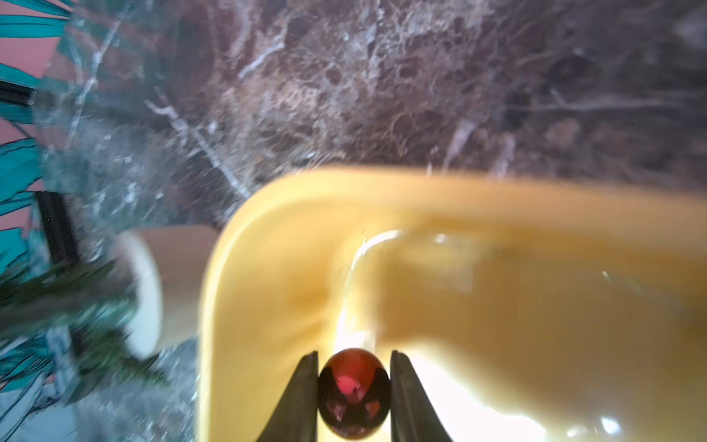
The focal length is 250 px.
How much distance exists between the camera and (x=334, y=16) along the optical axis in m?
0.12

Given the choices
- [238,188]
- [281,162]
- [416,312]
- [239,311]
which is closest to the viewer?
[239,311]

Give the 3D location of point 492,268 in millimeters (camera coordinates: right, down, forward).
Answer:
(55, 15, 94)

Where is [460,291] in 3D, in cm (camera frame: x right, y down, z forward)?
(4.5, 2.4, 10.1)

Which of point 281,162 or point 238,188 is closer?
point 281,162

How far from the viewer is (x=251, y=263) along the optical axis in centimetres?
8.1

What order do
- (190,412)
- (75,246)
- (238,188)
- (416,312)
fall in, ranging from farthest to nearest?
(75,246) > (190,412) > (238,188) > (416,312)

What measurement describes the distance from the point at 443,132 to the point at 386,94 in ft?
0.10

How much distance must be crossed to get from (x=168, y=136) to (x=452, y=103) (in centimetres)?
23.4

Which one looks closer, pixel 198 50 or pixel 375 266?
pixel 375 266

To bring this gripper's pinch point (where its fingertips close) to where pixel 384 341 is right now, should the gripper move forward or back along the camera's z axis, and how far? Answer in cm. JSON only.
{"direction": "forward", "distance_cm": 2.4}

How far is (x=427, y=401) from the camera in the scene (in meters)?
0.07

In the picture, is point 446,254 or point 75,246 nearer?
point 446,254

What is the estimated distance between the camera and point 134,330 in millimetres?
158

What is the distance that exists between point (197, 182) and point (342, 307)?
15.6 cm

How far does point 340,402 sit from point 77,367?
46.2 centimetres

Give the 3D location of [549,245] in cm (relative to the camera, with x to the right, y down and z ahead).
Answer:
(6.8, 0.6, 8.3)

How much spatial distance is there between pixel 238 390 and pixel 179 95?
218 millimetres

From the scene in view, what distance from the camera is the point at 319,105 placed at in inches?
5.26

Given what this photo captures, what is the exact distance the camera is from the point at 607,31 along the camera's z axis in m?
0.08

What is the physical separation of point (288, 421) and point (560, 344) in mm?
92

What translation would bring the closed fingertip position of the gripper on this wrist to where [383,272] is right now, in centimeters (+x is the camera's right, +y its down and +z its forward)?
(1.5, -3.1, 2.1)

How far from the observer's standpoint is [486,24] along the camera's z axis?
0.303 ft

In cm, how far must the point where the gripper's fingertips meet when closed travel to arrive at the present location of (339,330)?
3.6

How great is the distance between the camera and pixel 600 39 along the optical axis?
0.08 meters

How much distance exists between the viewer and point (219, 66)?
175mm

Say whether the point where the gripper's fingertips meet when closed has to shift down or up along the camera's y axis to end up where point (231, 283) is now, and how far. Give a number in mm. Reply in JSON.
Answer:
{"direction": "up", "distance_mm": 34}
